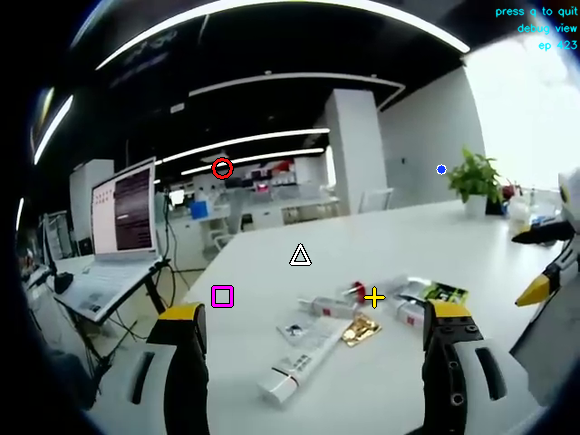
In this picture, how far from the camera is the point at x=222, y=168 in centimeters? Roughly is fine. Its depth is about 474 cm.
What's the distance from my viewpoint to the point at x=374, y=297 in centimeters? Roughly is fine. I'd estimate 35 cm.
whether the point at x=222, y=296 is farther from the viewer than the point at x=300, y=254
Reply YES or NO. NO
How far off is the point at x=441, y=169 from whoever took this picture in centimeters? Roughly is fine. 212 cm.
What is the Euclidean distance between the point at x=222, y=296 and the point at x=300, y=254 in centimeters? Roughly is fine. Around 32 cm, point to point.
